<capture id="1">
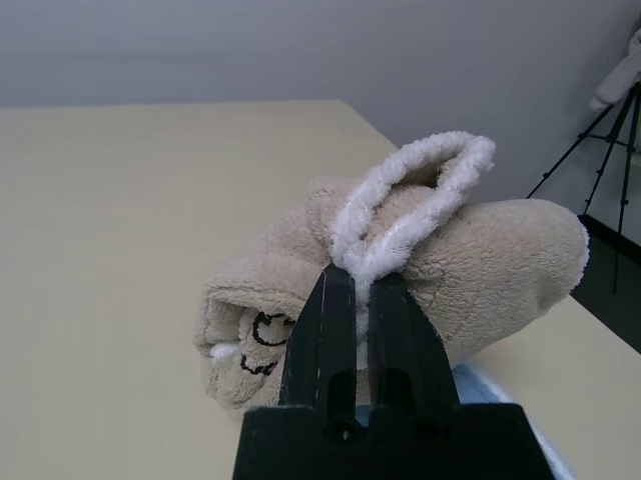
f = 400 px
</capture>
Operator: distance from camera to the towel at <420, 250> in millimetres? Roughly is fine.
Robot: I'd say 126 mm.
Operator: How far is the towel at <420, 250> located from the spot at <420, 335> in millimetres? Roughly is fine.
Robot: The distance is about 42 mm.
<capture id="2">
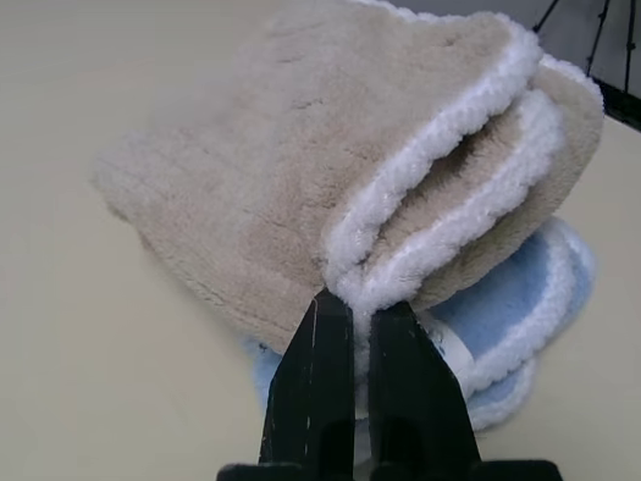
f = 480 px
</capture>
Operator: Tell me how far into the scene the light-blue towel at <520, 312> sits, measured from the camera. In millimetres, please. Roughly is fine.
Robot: Maybe 192 mm.
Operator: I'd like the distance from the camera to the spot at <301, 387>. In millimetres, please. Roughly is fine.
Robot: About 87 mm from the camera.
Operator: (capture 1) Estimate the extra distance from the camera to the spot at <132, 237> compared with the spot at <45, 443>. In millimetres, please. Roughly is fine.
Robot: The gap is 198 mm.
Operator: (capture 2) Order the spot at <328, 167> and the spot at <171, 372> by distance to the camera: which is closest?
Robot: The spot at <328, 167> is closest.
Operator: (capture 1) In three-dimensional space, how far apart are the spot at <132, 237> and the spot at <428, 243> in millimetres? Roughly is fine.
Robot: Just about 403 mm.
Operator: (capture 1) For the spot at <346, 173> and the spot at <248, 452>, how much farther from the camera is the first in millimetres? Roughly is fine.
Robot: 576 mm behind.
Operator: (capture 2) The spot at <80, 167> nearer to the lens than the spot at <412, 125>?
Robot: No
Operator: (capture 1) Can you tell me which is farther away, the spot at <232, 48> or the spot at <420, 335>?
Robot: The spot at <232, 48>, by depth.
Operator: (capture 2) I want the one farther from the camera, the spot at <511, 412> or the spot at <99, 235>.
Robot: The spot at <99, 235> is further away.
